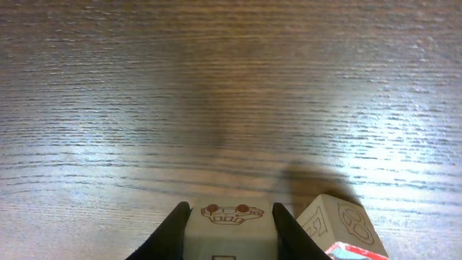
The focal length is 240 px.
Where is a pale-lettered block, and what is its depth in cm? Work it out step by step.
Location: (229, 231)
Edge pixels: (185, 228), (275, 228)
Span in pixels = 275 - 185 = 90 px
True span: about 2.9 cm
Depth = focal length * true span / span in pixels = 240 * 2.9 / 90 = 7.7 cm
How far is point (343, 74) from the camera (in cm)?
9.9
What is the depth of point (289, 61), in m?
0.098
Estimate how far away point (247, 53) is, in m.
0.098
